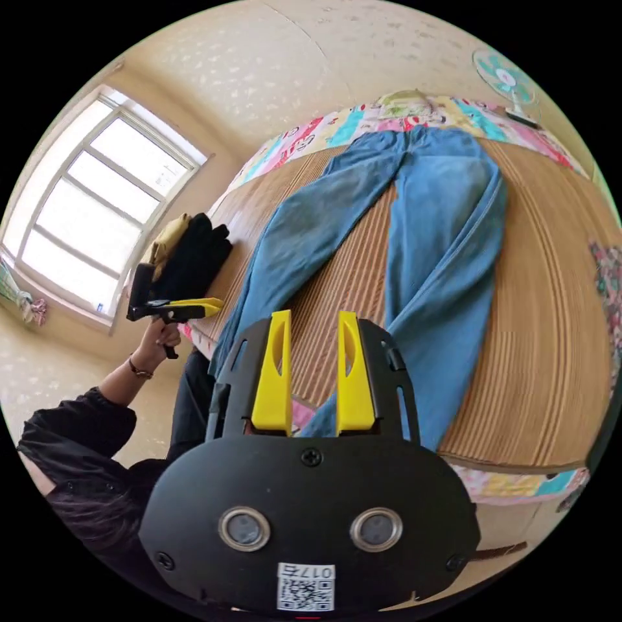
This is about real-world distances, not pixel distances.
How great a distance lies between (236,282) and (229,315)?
0.115 meters

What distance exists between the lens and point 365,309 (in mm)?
270

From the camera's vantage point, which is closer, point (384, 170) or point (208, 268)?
point (384, 170)

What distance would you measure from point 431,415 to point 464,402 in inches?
1.93

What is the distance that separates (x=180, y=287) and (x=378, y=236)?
1.958 feet

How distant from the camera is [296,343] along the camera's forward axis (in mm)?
305

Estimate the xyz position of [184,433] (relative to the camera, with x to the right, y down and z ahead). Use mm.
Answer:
(-366, 330, 386)

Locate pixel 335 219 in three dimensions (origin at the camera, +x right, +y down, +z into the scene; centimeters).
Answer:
(4.9, -20.5, 34.5)

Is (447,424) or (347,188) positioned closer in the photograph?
(447,424)

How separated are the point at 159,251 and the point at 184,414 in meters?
0.502

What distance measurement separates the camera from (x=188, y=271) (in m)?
0.515

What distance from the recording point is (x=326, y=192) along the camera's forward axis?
36.5 centimetres

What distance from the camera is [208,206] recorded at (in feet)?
4.702

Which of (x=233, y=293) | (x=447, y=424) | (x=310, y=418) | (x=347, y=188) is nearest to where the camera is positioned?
(x=447, y=424)

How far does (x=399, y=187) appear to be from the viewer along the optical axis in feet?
0.930

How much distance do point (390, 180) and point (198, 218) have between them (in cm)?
59.1

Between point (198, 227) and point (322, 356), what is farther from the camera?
point (198, 227)

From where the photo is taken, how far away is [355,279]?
296mm

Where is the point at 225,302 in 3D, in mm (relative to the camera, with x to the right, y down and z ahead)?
(-248, -46, 488)

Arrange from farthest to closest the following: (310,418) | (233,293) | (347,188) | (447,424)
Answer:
(233,293) > (347,188) > (310,418) > (447,424)

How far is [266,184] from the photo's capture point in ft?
2.278

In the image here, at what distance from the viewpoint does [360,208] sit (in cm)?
32.4

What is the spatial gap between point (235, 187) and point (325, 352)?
1272 mm
